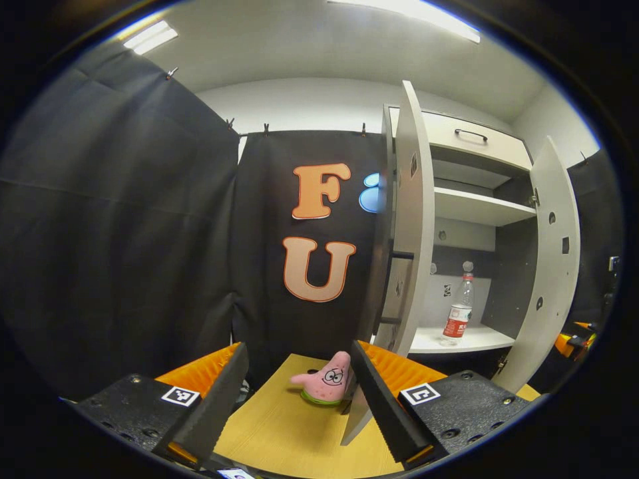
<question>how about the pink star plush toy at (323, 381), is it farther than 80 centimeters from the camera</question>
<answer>no</answer>
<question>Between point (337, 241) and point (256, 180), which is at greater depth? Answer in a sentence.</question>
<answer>Point (256, 180) lies farther out.</answer>
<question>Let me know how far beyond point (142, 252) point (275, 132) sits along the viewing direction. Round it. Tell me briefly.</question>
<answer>Close to 63 centimeters.</answer>
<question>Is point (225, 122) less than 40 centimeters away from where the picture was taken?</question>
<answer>no</answer>
